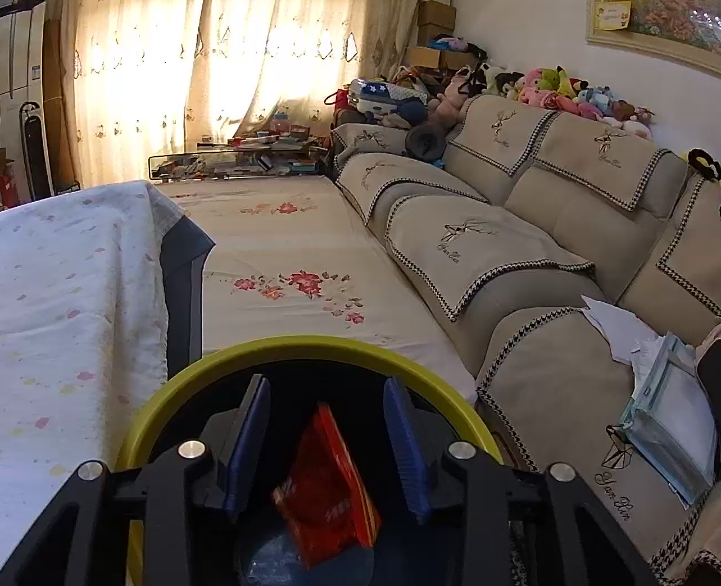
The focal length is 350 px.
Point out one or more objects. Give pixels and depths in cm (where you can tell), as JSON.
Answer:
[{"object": "red snack wrapper", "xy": [329, 489]}, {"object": "yellow-rimmed bin", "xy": [307, 351], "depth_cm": 25.0}, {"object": "sofa", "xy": [554, 247], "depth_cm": 100.5}]

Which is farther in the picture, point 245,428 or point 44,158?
point 44,158

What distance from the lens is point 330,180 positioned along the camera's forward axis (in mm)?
2224

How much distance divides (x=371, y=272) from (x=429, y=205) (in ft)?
1.068

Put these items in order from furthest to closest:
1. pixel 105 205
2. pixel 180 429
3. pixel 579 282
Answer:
pixel 579 282 → pixel 105 205 → pixel 180 429

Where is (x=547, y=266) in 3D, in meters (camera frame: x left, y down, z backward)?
(-0.531, -0.076, -0.879)

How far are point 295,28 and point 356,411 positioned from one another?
2.697 metres

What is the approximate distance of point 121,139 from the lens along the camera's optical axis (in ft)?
6.488

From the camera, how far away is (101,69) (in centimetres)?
160.8

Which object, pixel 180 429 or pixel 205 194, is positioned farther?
pixel 205 194

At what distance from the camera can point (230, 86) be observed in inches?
82.94

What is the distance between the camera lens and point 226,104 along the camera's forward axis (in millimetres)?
2183

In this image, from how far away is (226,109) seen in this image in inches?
87.00

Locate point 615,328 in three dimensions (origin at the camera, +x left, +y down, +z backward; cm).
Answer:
(-60.6, 7.8, -65.3)

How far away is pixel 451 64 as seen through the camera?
186.2 centimetres

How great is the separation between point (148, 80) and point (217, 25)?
656 mm

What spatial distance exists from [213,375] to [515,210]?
145.3 cm

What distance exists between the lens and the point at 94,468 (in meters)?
0.056
